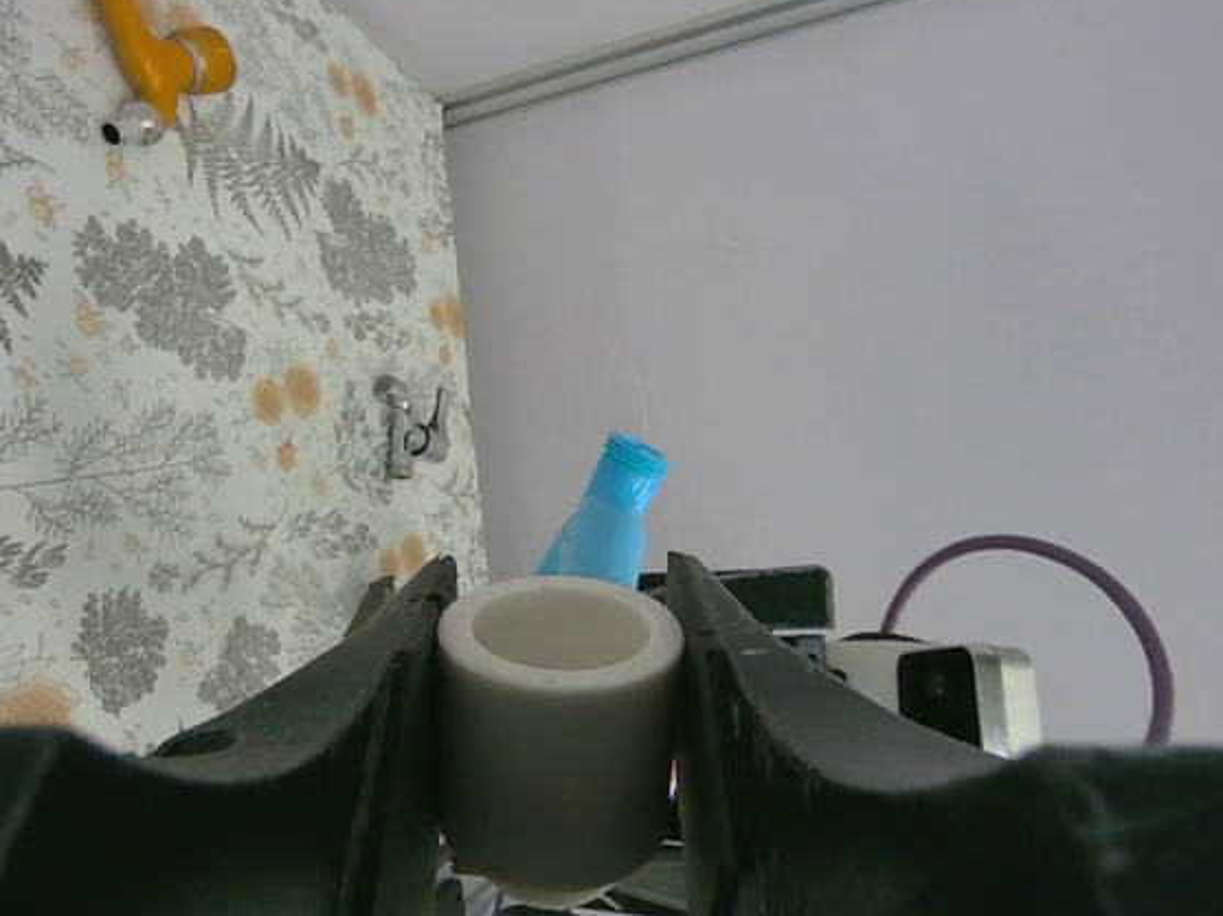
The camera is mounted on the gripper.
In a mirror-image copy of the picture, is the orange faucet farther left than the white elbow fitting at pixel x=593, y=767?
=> No.
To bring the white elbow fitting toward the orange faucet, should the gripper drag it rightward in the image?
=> No.
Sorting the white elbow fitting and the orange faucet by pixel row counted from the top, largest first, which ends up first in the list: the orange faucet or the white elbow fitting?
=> The white elbow fitting.
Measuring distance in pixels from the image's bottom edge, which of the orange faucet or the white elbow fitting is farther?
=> The orange faucet.
